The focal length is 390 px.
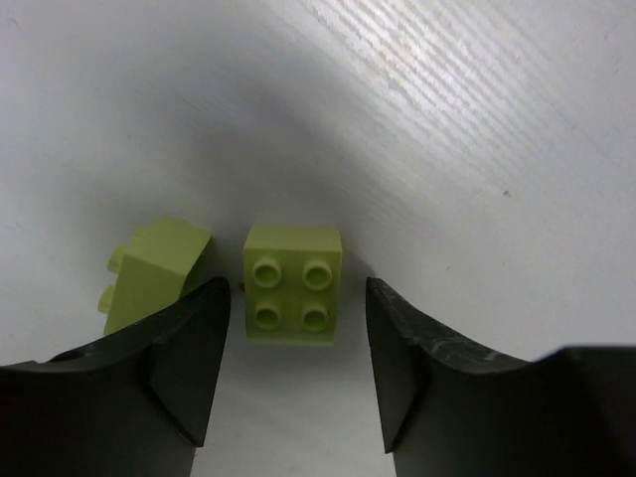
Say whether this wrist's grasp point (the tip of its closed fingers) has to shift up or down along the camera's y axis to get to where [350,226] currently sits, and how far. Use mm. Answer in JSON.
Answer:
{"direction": "up", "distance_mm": 23}

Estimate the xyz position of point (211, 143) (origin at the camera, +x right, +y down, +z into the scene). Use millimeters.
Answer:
(-33, -33, 129)

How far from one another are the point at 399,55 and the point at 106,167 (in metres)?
0.10

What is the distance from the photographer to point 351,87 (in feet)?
0.40

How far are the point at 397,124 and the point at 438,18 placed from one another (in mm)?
32

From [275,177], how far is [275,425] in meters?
0.12

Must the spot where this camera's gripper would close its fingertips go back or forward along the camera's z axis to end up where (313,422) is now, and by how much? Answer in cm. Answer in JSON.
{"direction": "forward", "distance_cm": 3.0}

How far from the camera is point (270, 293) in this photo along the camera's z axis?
0.426 ft

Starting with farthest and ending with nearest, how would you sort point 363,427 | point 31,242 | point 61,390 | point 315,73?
1. point 363,427
2. point 31,242
3. point 315,73
4. point 61,390

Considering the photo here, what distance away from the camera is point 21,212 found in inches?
5.47

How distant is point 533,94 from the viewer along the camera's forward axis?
0.12 meters

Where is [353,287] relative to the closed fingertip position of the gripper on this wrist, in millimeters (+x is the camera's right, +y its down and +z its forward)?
(22, 1, 2)

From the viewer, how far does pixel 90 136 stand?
0.13 metres

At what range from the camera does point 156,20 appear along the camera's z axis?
115mm

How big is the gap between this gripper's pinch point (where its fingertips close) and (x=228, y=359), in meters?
0.05

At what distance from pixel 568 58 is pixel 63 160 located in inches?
6.58

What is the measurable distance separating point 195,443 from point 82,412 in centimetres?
5.9

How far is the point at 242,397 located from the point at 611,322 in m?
0.16

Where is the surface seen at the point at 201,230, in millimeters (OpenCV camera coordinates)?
(-40, -4, 141)

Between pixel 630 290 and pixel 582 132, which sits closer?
pixel 582 132

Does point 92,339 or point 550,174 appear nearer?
point 550,174

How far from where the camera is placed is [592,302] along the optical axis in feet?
0.51

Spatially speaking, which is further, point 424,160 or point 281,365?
point 281,365

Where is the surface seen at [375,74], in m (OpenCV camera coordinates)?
(0.020, -0.052, 0.121)

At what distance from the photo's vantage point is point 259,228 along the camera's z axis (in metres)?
0.14

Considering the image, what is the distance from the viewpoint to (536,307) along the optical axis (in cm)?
15.5

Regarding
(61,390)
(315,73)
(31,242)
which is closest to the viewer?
(61,390)
